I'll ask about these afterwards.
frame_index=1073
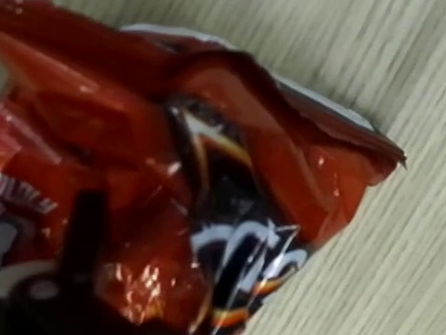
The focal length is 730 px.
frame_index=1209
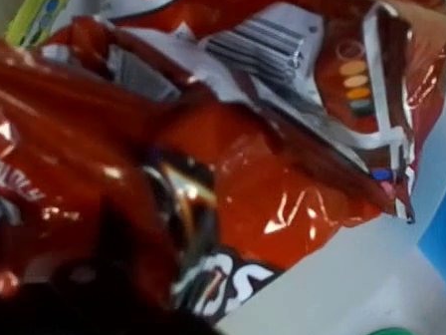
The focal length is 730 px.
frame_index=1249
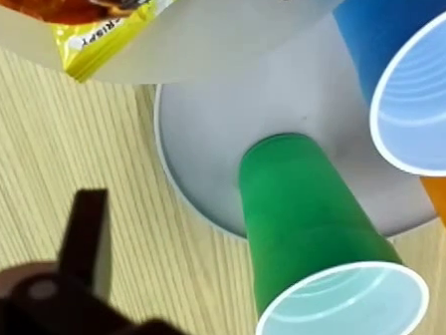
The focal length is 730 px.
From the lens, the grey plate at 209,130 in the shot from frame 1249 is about 441 millimeters away.
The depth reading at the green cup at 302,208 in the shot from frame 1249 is 412 millimeters.
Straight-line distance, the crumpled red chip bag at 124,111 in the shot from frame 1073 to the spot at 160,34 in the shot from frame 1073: 36 millimeters.
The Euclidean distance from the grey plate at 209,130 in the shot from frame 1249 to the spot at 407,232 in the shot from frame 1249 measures 179 millimeters.
